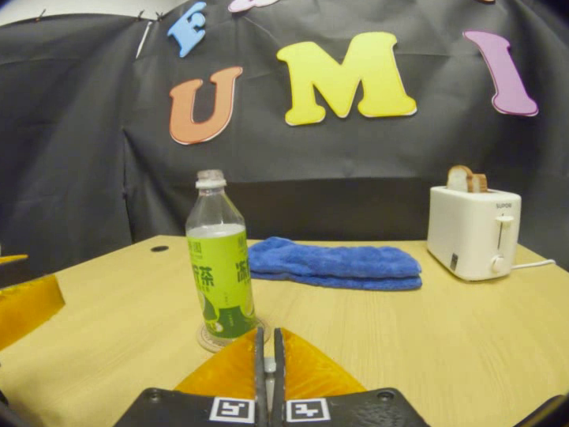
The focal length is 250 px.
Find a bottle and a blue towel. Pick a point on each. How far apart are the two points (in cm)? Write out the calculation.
Bottle: at (215, 224), depth: about 21.1 cm
Blue towel: at (345, 267), depth: about 39.7 cm
Difference across the image: about 18.7 cm
Depth difference = 39.7 - 21.1 = 18.6 cm
Straight-line distance = sqrt(difference across the image^2 + depth difference^2) = sqrt(18.7^2 + 18.6^2) = 26.4 cm
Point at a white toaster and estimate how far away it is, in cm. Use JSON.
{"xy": [475, 218], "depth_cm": 30.3}
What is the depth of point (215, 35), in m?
0.752
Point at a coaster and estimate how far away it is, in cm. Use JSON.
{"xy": [211, 342], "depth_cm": 24.5}
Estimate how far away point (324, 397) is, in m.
0.069
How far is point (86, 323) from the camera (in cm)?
26.7
